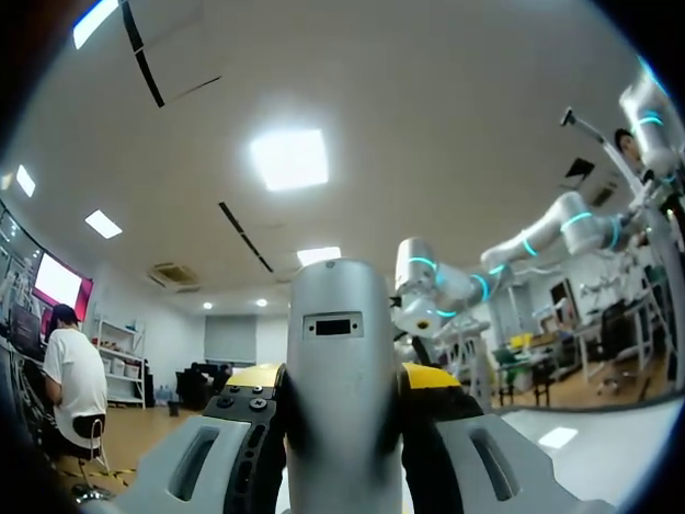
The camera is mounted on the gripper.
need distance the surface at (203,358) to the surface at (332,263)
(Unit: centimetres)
Around 655.6 cm, point to point.
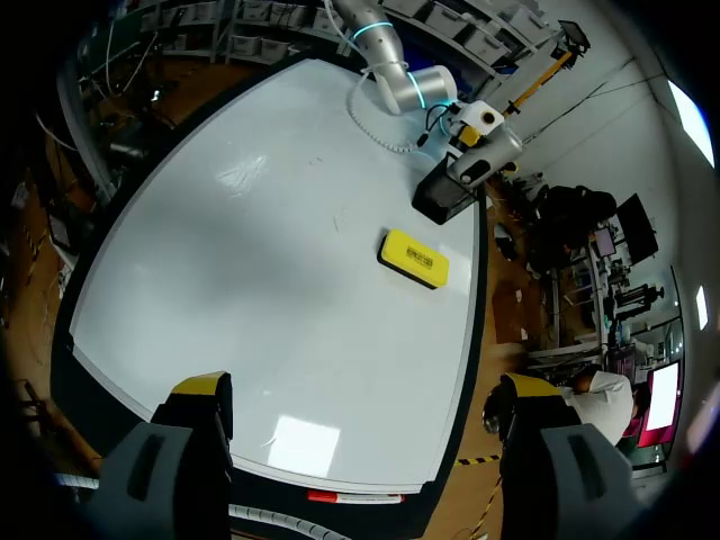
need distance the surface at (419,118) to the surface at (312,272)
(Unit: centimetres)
Around 53.4 cm, point to point.
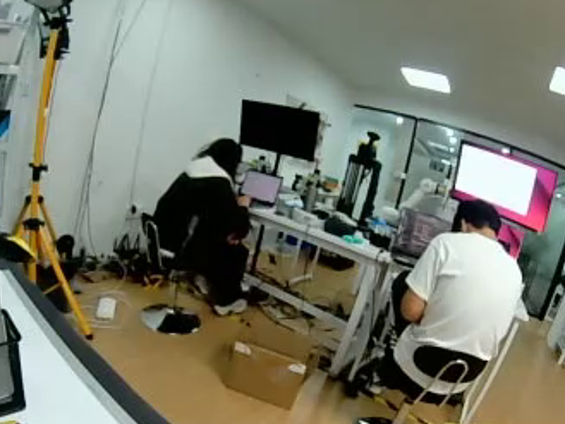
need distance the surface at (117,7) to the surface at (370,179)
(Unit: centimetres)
Around 385.9 cm, point to point.
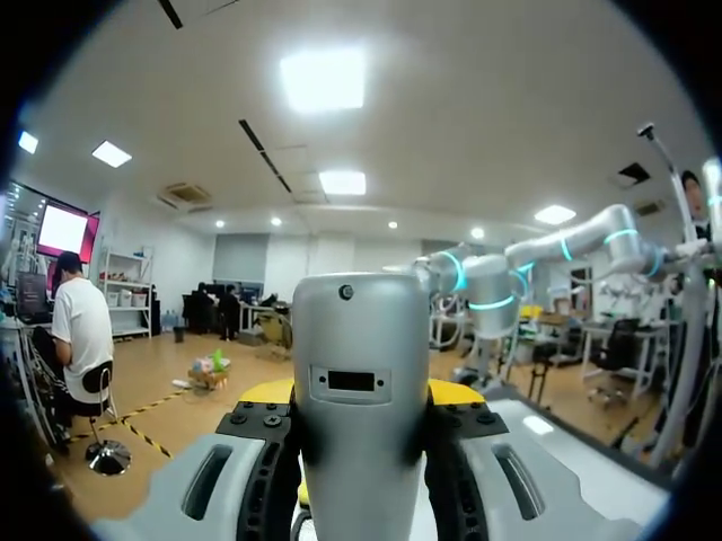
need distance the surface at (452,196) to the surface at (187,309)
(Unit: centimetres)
Around 573.3 cm, point to point.
